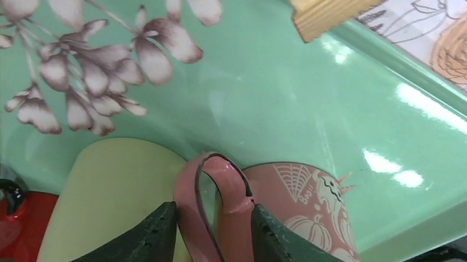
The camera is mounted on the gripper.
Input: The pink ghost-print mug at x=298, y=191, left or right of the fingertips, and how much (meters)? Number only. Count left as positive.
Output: -0.046
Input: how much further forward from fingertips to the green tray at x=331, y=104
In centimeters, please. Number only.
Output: 4.5
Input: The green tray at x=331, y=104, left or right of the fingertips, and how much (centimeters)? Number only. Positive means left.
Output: -5.9
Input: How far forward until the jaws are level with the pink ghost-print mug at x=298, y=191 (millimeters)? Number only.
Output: 19
